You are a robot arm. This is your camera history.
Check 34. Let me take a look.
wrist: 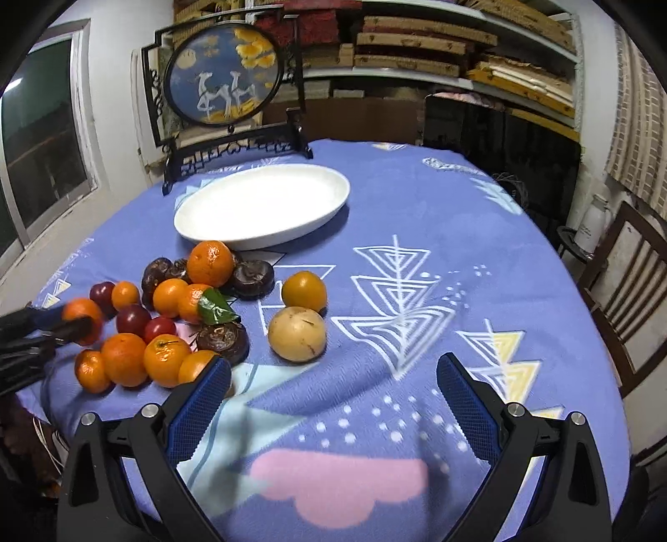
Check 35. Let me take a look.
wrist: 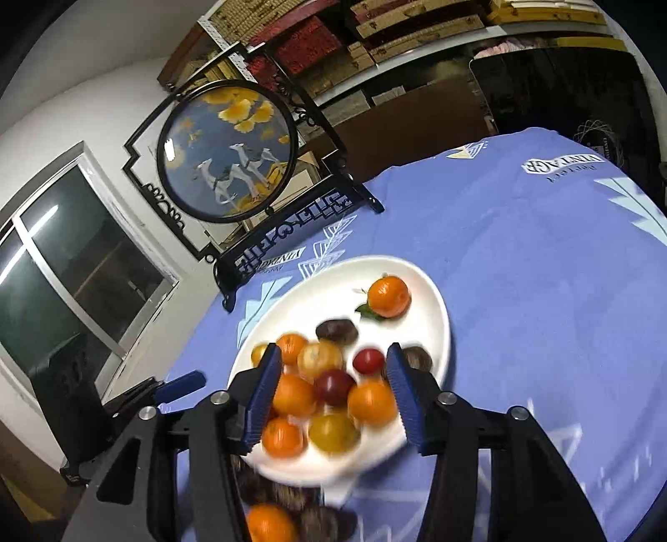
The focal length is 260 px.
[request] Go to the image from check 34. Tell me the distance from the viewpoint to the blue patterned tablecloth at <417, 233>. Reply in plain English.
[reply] 30.8 centimetres.
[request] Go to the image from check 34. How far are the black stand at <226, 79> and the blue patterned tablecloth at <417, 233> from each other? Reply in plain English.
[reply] It comes to 59.3 centimetres.
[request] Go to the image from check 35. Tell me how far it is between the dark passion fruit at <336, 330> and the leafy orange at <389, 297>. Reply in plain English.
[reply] About 6.2 centimetres.
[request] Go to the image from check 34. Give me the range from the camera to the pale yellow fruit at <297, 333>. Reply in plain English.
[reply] It's 17.0 centimetres away.
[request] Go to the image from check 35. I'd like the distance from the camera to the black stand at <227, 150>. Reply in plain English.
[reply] Looks like 43.1 centimetres.
